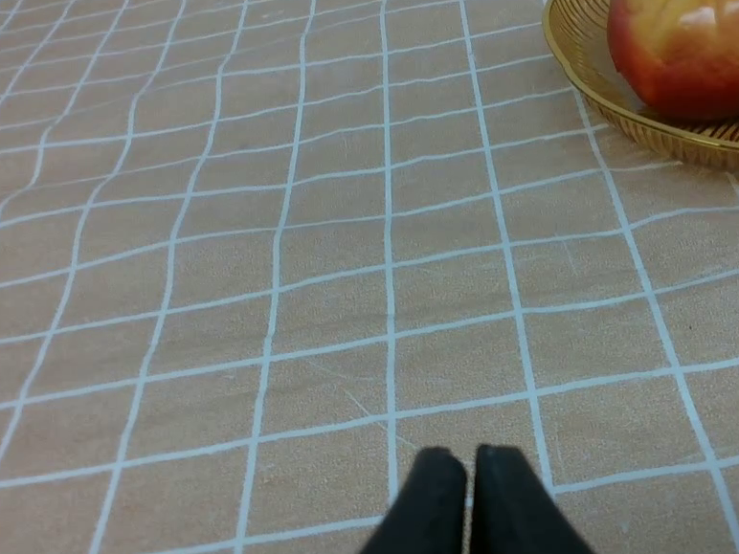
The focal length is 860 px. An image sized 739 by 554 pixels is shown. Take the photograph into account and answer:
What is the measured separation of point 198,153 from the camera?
467 millimetres

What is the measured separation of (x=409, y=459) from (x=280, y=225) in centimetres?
15.3

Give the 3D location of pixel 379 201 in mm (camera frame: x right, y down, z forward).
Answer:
(5, -34, 394)

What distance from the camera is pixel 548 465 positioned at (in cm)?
26.5

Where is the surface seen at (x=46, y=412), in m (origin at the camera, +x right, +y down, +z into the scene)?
(-0.122, 0.052, 0.340)

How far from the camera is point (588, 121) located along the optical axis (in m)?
0.403

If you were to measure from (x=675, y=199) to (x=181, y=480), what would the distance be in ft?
0.720

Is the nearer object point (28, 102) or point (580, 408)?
point (580, 408)

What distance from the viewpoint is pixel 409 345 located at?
1.048ft

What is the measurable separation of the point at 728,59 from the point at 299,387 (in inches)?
8.34

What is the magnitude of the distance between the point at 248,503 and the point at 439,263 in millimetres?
124

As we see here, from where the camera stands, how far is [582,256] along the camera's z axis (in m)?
0.334

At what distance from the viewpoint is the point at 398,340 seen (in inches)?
12.73

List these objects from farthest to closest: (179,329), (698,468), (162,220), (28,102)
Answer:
1. (28,102)
2. (162,220)
3. (179,329)
4. (698,468)

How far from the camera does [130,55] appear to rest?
589 millimetres

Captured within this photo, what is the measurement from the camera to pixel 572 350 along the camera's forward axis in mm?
298

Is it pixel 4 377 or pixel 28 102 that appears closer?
pixel 4 377

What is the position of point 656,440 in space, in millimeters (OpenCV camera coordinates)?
(89, 51, 262)

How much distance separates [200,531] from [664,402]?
0.154 m

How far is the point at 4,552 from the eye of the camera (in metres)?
0.294

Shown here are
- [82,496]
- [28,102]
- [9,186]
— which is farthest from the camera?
[28,102]

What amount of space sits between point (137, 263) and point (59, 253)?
0.047 m
